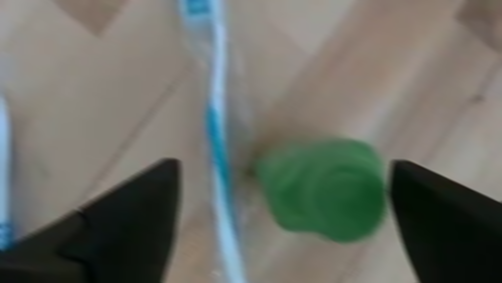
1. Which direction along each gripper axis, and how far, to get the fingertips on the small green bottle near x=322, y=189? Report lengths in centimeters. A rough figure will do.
1 cm right, then 1 cm down, then 0 cm forward.
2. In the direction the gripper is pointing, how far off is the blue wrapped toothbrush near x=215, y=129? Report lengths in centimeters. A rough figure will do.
9 cm.
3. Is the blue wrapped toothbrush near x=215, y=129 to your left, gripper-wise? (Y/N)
Y.
